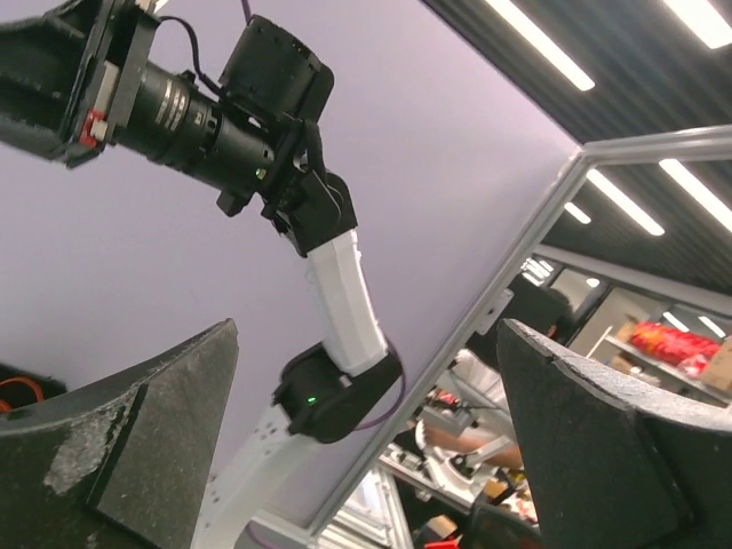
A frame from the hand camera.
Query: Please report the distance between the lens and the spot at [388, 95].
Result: 79.3 centimeters.
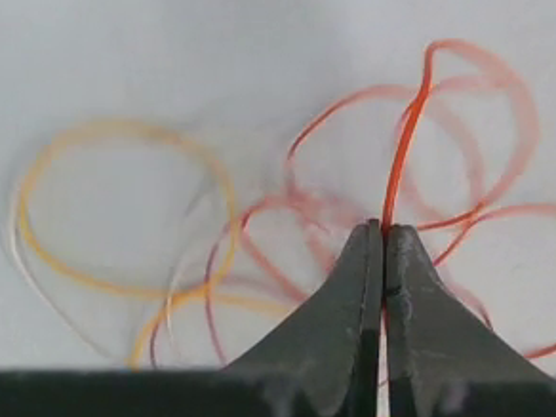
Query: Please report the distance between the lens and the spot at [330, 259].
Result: 32.5 centimeters.
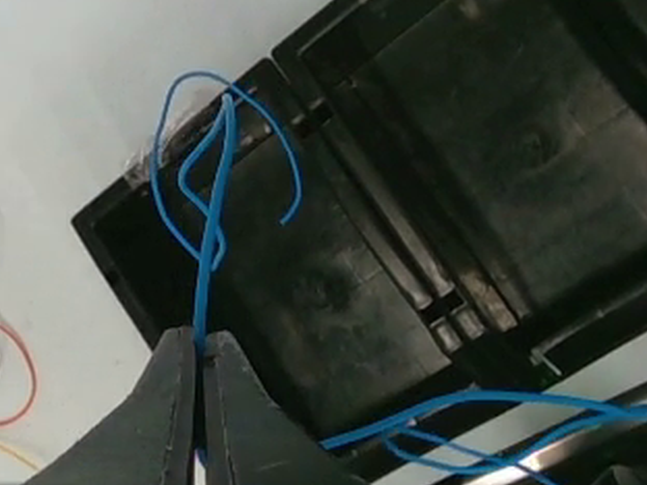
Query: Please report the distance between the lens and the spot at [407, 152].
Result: 39.5 centimeters.
